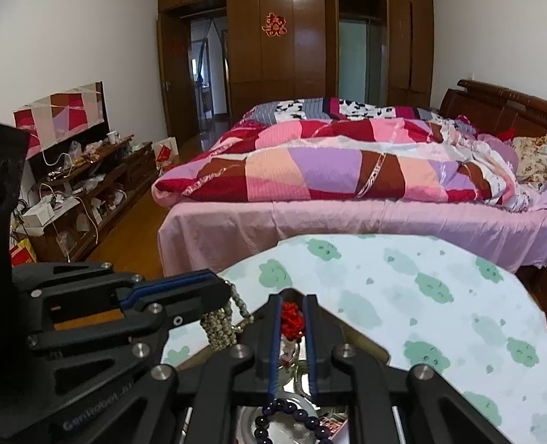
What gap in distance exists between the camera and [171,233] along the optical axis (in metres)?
0.864

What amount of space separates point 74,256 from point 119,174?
0.778 m

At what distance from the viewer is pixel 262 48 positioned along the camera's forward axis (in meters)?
2.570

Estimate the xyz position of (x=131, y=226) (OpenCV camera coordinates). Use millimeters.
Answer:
(-1032, 19, 1631)

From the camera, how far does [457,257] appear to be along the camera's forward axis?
0.350 metres

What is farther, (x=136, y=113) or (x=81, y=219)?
(x=136, y=113)

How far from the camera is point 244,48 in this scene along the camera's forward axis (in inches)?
101.60

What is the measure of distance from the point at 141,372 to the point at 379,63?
365.1cm

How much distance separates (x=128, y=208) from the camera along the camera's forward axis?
182.9 centimetres

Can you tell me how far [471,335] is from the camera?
0.769ft

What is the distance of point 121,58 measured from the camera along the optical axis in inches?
73.17

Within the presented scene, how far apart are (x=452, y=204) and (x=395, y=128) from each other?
47.5cm

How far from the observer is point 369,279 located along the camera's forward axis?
1.140 ft

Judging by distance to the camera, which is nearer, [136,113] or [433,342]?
[433,342]

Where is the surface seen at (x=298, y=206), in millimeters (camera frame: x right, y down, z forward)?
(80, -51, 823)

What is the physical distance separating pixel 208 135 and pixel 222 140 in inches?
106.53

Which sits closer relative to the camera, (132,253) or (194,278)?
(194,278)
